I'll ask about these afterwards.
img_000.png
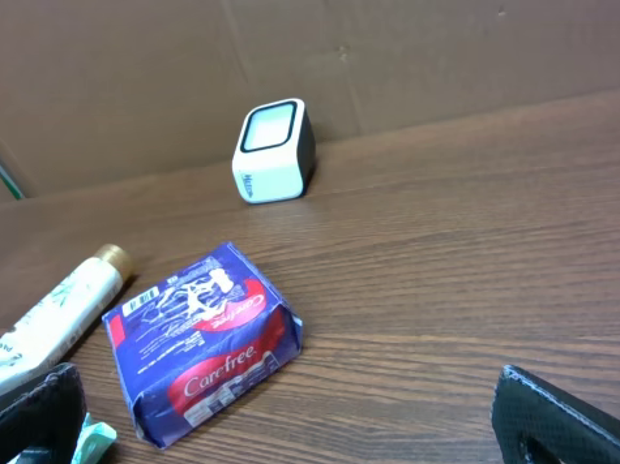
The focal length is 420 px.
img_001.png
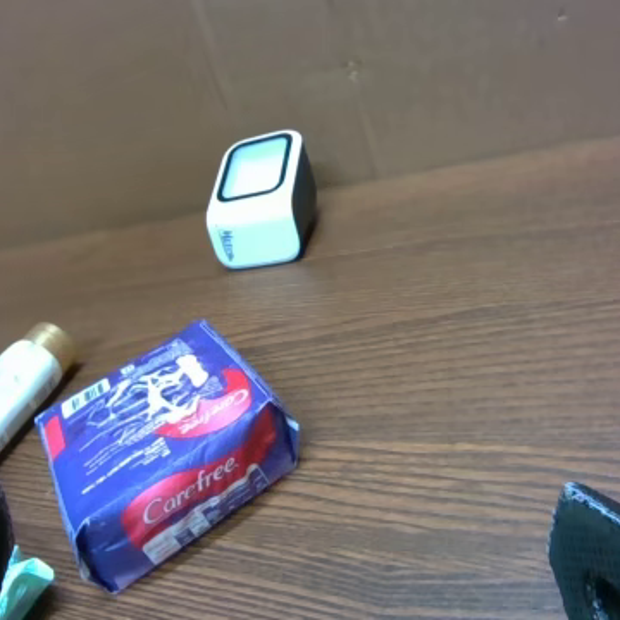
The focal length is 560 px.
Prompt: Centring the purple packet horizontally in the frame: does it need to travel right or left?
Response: right

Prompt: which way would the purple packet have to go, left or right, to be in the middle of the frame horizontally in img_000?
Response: right

